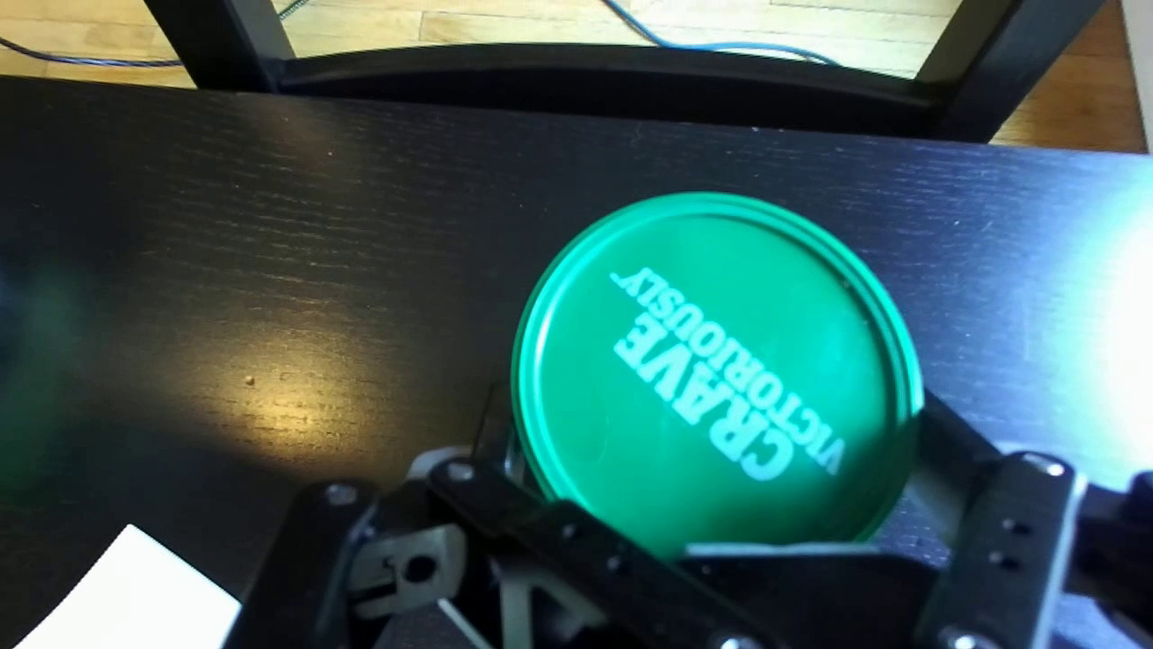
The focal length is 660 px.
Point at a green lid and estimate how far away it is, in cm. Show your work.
Position in the image: (718, 397)
Edges: (513, 390), (913, 352)
Size in the image = √((913 − 513)² + (390 − 352)²) = 402 px
Actual size ≈ 8.7 cm
Depth = focal length × actual size / size in the image = 660 × 8.7 / 402 = 14.3 cm
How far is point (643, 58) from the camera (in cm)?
34.8
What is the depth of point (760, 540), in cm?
13.4
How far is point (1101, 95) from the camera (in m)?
1.382
